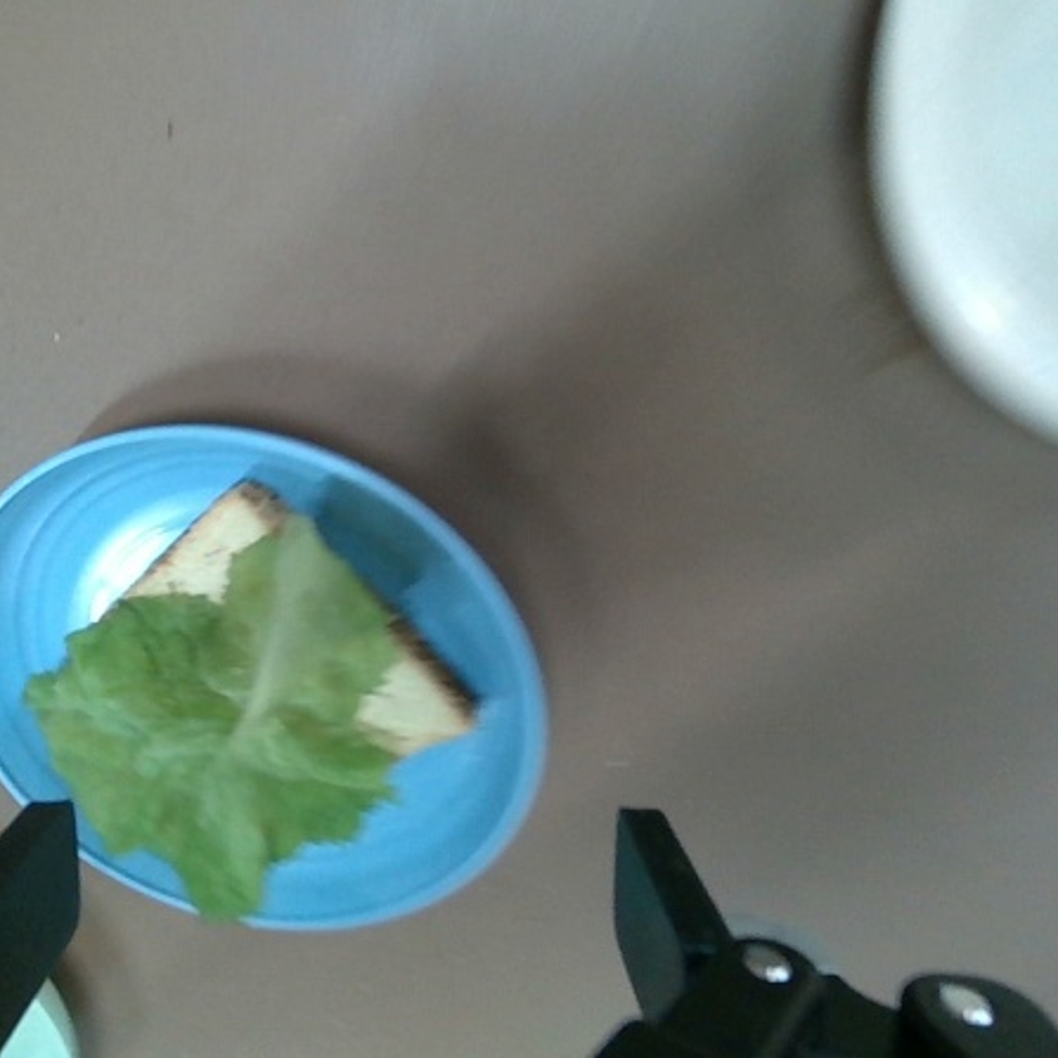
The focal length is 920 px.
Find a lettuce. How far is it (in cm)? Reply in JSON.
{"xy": [207, 744], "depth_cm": 29.3}
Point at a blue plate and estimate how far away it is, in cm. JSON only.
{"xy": [74, 531], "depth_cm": 29.9}
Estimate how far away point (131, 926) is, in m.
0.393
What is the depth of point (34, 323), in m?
0.279
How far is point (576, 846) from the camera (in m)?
0.336
